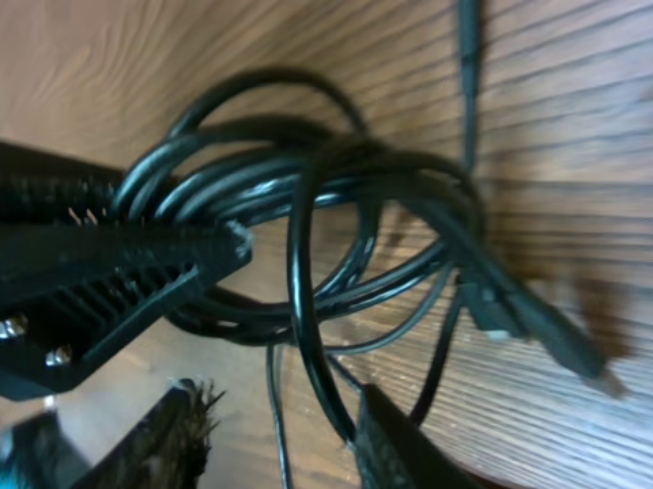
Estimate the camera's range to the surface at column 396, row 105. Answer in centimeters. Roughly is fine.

17 cm.

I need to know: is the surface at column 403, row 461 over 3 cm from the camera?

Yes.

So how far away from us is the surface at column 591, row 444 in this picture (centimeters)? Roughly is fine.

16 cm.

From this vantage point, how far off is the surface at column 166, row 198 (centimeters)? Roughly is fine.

11 cm.

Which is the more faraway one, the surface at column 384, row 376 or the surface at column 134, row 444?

The surface at column 384, row 376.

